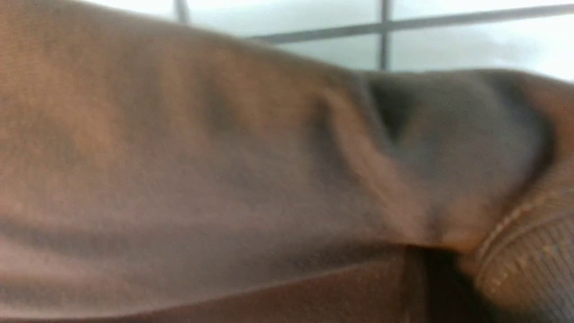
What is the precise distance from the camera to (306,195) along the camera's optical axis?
0.11 metres

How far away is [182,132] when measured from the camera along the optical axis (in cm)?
11.1

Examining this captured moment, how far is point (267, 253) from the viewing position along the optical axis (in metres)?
0.12

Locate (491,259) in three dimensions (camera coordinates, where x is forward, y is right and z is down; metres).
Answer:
(0.099, 0.047, 0.022)

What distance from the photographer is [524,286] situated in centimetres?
8.7

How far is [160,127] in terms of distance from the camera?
0.362ft

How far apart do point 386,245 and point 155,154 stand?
70mm

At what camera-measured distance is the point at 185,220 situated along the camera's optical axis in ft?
0.38

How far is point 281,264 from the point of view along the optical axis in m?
0.12

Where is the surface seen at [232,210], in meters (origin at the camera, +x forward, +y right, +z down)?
(0.116, -0.018, 0.012)

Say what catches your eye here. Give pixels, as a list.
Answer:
- ribbed band [529,264]

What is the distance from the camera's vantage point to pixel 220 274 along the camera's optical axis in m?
0.12
